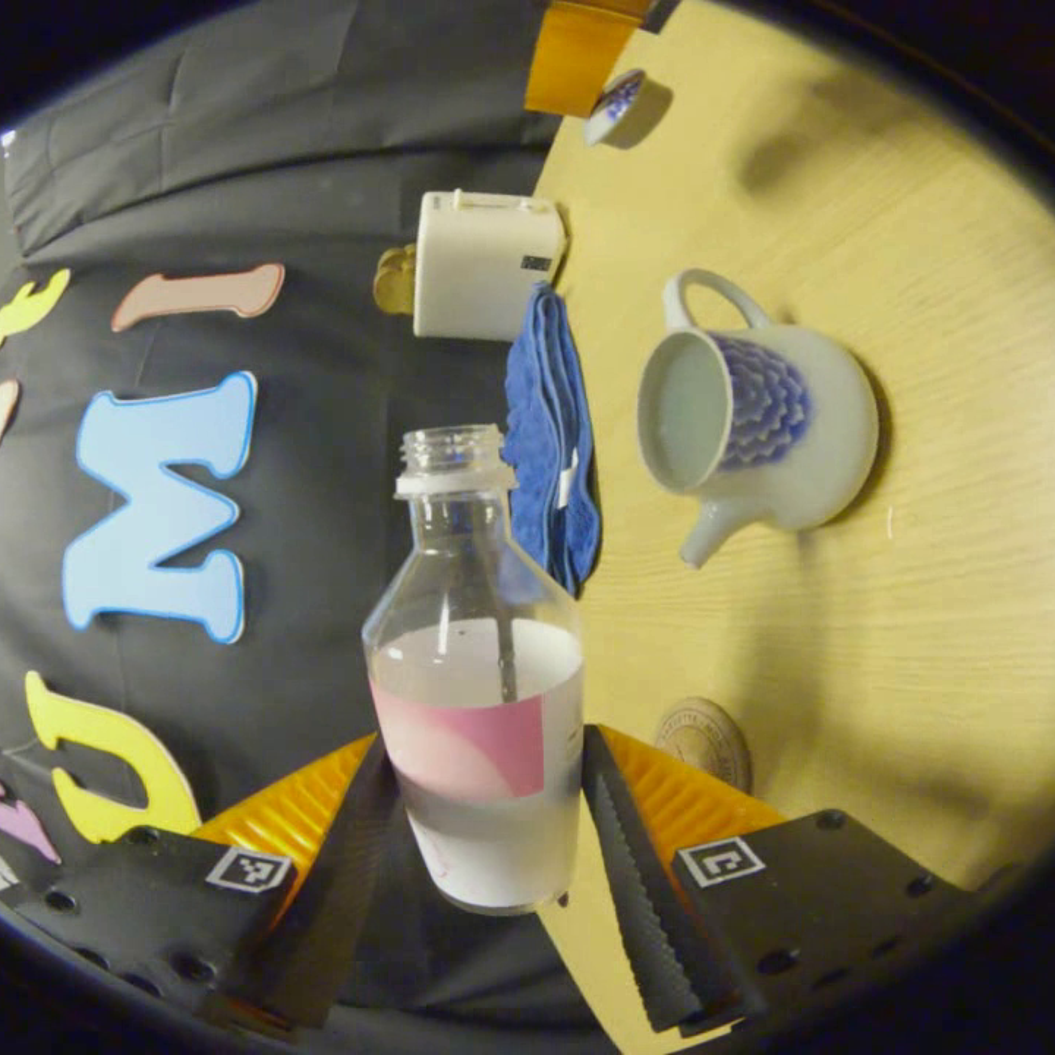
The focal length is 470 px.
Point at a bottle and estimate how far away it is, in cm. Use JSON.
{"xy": [469, 632], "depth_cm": 10.4}
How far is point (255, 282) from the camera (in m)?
0.58
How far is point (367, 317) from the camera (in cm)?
58.3
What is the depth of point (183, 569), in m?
0.50
